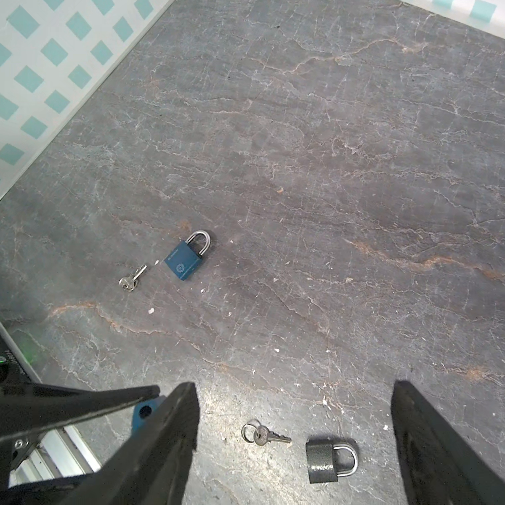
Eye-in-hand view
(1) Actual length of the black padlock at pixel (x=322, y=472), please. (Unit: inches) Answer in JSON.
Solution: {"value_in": 2}
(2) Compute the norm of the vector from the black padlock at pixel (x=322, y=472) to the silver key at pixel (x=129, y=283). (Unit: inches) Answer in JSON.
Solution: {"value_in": 12}
